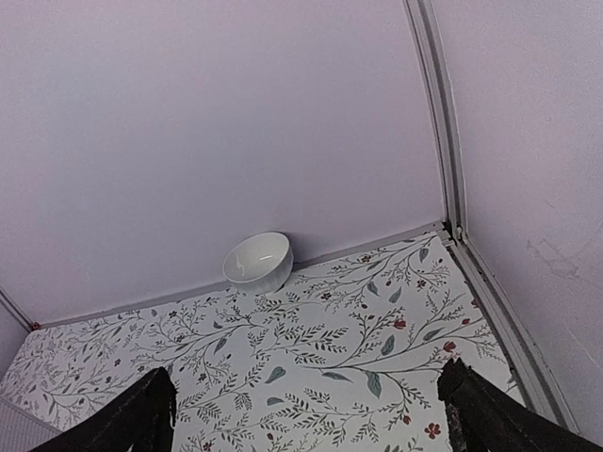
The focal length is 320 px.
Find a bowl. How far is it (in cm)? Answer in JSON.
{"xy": [258, 259], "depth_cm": 54.3}
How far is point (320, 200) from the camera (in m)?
0.52
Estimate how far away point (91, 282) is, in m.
0.62
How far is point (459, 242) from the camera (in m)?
0.49
